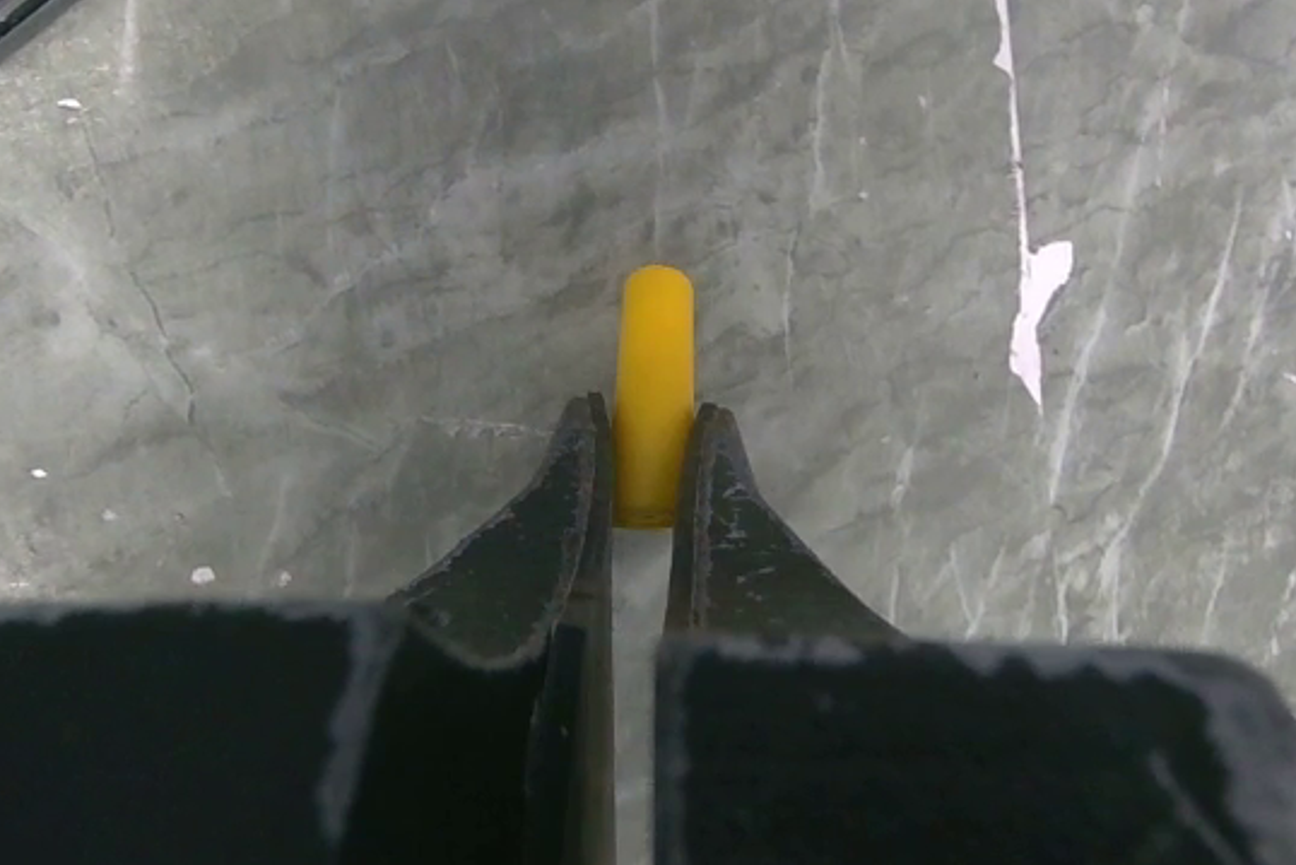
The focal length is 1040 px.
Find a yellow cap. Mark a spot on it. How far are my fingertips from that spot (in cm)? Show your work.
Where the fingertips would meet: pixel (667, 427), depth ≈ 14.9 cm
Yellow cap: pixel (651, 381), depth ≈ 14.6 cm
Forward = object depth − fingertip depth = 14.6 − 14.9 = -0.3 cm
Right of the fingertips ≈ -0.2 cm
Down from the fingertips ≈ -0.7 cm
Distance = √(forward² + right² + down²) = √((-0.3)² + (-0.2)² + (-0.7)²) = 0.8 cm
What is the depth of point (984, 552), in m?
0.21
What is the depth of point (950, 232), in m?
0.19
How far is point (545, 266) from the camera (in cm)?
16.3
